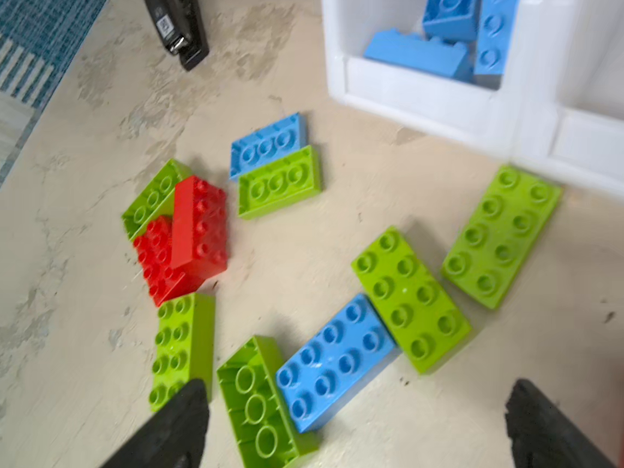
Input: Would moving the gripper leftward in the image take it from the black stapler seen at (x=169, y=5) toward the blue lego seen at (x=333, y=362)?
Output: No
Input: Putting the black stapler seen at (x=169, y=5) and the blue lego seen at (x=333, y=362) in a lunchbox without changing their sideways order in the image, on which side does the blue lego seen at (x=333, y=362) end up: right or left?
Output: Right
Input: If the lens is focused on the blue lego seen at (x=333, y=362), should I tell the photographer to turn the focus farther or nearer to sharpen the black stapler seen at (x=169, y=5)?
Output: Farther
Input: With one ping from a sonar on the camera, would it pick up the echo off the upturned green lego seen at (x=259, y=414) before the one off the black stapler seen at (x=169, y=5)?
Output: Yes
